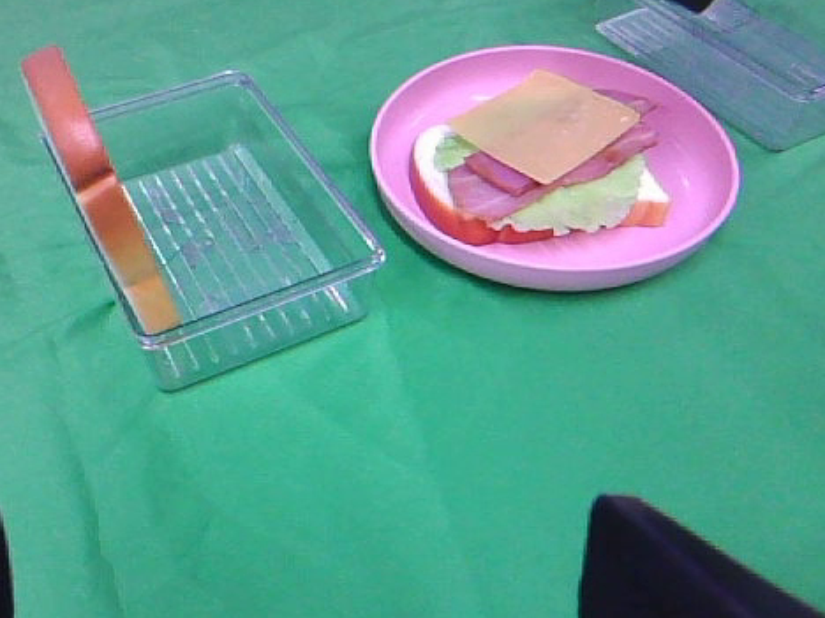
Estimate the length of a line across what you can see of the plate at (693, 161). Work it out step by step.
Actual size ≈ 20.8 cm
Opposite edges: (372, 168), (737, 168)
Apparent size = 737 − 372 = 365 px
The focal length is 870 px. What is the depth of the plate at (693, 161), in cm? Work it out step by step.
Depth = focal length × actual size ÷ apparent size = 870 × 20.8 ÷ 365 = 49.6 cm
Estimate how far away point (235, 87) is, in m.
0.548
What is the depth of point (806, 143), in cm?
55.9
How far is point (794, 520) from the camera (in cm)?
39.0
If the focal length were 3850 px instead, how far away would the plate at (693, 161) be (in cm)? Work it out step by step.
Depth = focal length × actual size ÷ apparent size = 3850 × 20.8 ÷ 365 = 219.4 cm
